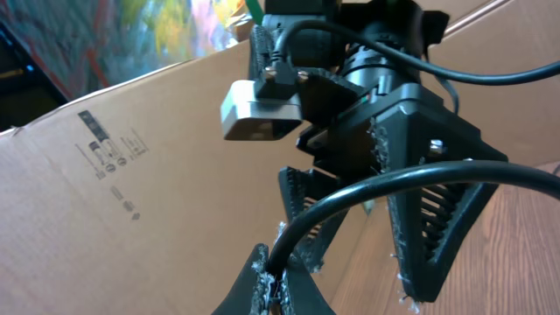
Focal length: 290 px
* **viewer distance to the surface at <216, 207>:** 0.65 metres
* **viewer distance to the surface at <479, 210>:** 0.13 metres
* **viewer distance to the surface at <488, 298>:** 0.55 metres
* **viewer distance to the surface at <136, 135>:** 0.58 metres
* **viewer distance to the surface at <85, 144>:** 0.51 metres
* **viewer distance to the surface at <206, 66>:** 0.75 metres
